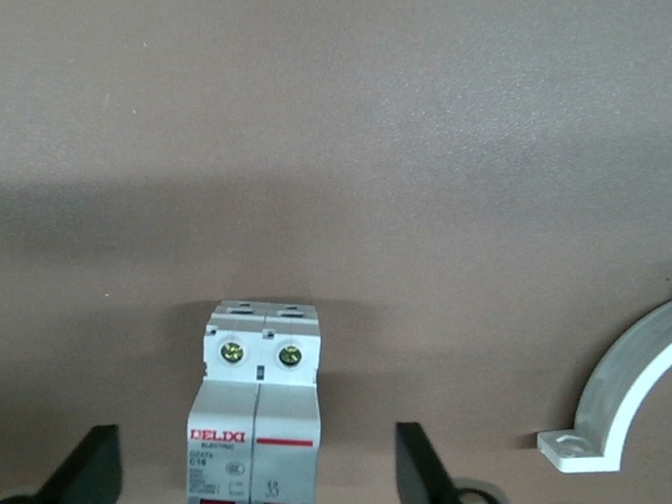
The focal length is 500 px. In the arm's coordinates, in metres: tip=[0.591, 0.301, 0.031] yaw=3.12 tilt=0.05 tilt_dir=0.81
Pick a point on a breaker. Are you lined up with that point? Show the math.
Breaker: at (257, 439)
Going straight down, the gripper lands at: (257, 435)
Gap right in the image ~ 0.004 m
Gap up in the image ~ 0.015 m
Image right, in the arm's axes = (cos(yaw), sin(yaw)) = (cos(3.12), sin(3.12)) = (-1.000, 0.022)
Image up, in the arm's axes = (-sin(yaw), cos(yaw)) = (-0.022, -1.000)
Move = gap right * image right + gap up * image up = 0.004 * (-1.000, 0.022) + 0.015 * (-0.022, -1.000) = (-0.004, -0.015) m
New position = tip + move = (0.591, 0.301) + (-0.004, -0.015) = (0.587, 0.286) m
Distance to move = sqrt((-0.004)**2 + (-0.015)**2) = 0.016 m
Lined up (within 0.02 m)? 0.016 < 0.02, so yes
